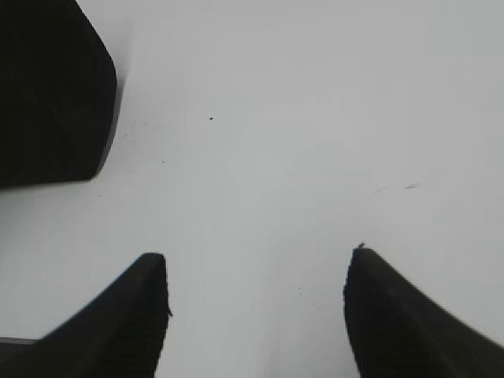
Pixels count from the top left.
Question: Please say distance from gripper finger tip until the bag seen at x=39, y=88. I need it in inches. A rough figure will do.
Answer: about 12 inches

